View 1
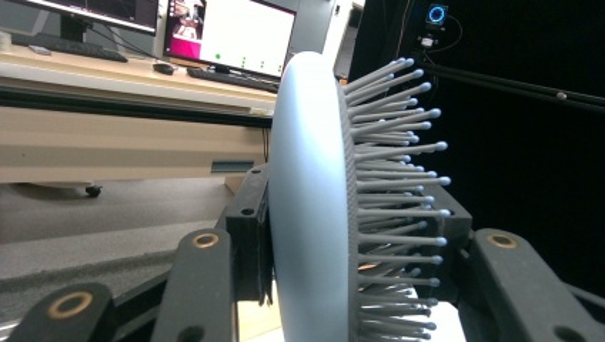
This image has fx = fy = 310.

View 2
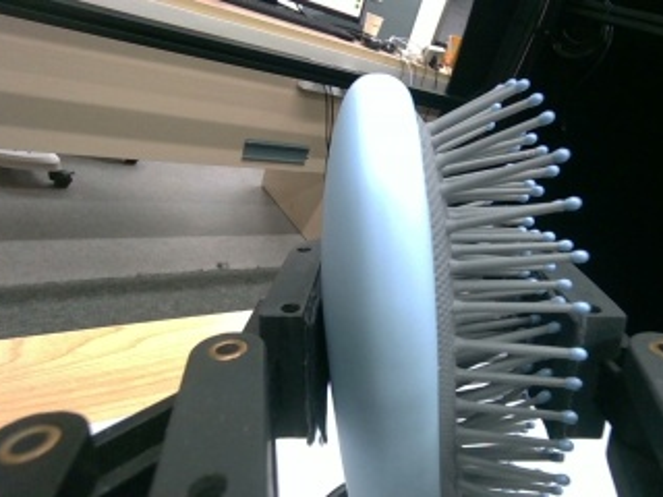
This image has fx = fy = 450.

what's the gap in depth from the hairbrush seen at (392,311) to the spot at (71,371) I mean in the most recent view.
Roughly 223 millimeters

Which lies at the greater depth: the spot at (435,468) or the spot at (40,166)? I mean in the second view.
The spot at (40,166)

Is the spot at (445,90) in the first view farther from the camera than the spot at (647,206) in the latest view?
Yes

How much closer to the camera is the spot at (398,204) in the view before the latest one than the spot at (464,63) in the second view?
1110 millimeters

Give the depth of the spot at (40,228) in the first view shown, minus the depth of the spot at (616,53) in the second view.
211 millimeters

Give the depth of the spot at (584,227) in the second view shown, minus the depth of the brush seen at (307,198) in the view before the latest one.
1088 millimeters

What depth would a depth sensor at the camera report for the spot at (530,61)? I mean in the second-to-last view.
Roughly 1018 millimeters

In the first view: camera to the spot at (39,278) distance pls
Roughly 1081 millimeters

